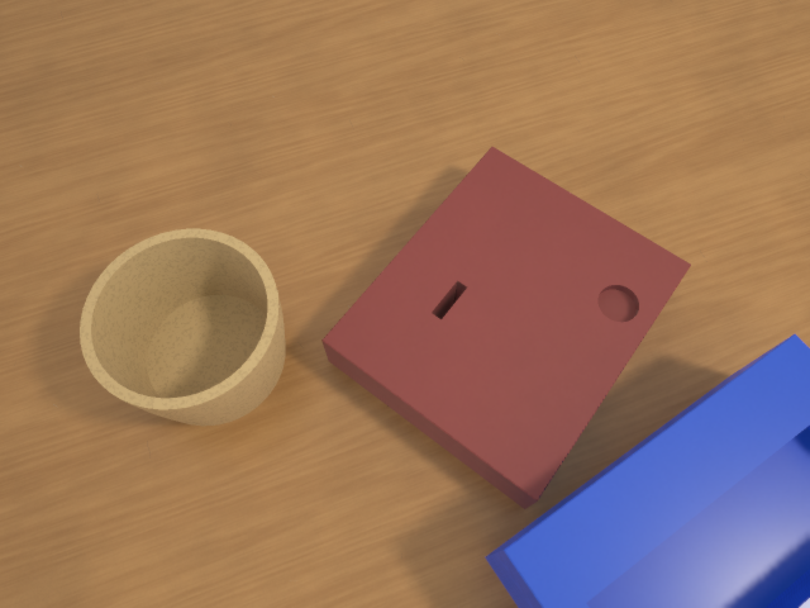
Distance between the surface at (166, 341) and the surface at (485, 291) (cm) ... 16.8
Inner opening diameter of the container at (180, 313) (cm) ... 7.8
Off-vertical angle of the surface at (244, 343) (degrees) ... 90
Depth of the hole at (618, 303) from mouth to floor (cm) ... 0.5
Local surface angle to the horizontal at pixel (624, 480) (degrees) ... 0
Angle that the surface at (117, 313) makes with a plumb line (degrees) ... 6
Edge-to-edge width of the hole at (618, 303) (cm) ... 2.0
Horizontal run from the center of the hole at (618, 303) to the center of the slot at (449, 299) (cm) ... 8.3
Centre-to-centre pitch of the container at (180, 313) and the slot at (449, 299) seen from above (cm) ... 12.4
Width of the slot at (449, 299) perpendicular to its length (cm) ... 0.6
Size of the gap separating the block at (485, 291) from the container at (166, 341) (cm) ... 1.8
